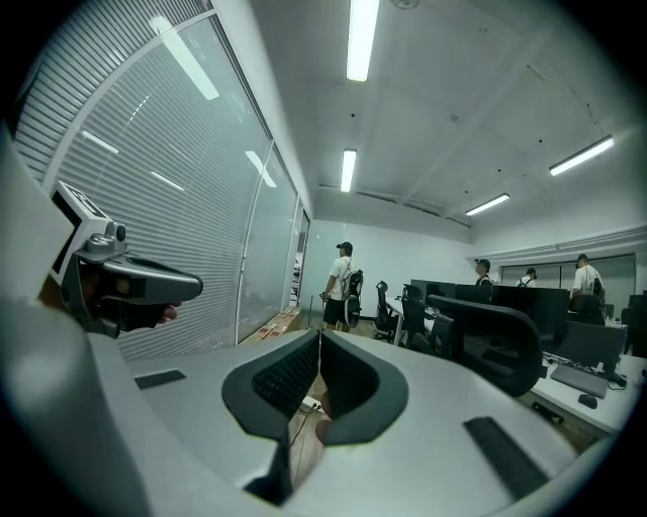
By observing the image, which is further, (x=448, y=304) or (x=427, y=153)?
(x=427, y=153)

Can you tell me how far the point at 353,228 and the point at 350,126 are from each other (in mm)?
2467

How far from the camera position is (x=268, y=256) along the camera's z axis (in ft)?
5.438

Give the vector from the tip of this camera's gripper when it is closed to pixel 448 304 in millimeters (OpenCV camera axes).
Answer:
(294, 61, 179)

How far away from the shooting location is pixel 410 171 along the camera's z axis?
2959 millimetres

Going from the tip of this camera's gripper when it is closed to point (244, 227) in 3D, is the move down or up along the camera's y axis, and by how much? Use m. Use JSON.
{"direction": "up", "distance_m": 0.273}

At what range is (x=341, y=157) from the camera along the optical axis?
3.120 m

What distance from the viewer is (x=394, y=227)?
4.123 metres

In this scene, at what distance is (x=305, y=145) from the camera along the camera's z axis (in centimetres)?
233.6

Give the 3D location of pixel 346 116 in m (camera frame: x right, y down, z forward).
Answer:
(0.387, -2.383, 2.081)

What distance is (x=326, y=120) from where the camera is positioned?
7.301 feet

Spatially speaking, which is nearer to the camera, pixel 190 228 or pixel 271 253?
pixel 190 228

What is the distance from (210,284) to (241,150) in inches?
37.73

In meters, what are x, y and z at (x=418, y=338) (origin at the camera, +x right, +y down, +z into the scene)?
(0.336, 0.300, 0.455)

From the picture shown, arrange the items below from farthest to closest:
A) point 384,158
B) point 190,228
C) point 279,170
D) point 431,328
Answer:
point 384,158, point 279,170, point 431,328, point 190,228

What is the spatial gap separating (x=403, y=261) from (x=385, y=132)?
3.156 m

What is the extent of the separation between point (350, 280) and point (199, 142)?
214.5 cm

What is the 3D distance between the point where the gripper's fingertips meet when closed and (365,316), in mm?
4108

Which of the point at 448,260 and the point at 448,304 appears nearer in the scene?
the point at 448,304

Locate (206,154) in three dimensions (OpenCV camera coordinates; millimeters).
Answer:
(-651, -557, 635)

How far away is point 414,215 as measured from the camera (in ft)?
13.746

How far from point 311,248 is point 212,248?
3138 millimetres

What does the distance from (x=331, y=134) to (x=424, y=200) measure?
311.4 centimetres

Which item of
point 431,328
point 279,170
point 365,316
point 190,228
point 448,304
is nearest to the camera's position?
point 448,304

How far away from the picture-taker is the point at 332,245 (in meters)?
3.990

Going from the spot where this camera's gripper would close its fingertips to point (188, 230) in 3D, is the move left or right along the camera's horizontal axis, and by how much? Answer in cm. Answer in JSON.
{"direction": "left", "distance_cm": 69.5}

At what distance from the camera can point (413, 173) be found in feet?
9.801
